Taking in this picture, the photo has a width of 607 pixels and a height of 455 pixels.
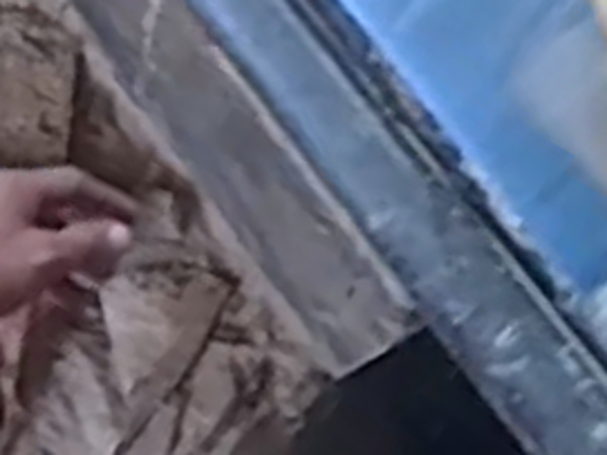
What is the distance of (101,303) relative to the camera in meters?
1.453

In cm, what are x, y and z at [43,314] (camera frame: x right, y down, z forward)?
(-25.8, 8.8, 146.2)

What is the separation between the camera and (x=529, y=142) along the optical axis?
764 mm

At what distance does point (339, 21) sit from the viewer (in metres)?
0.777

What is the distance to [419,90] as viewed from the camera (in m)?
0.762

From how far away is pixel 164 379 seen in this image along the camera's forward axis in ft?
4.769

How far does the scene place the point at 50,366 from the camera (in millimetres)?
1455

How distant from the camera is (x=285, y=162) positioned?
3.868 feet

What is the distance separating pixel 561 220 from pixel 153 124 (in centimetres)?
77.5

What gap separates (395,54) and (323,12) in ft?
0.145

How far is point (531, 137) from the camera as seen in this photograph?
764mm

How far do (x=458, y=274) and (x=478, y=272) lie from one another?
0.010 metres

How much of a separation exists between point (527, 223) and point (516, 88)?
69 millimetres

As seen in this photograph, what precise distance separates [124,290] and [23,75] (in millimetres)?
244

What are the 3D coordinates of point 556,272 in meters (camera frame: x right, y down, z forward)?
(0.121, 0.021, 0.753)

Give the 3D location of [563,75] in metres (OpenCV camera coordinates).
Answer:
(0.130, -0.078, 0.777)

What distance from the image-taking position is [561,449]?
29.42 inches
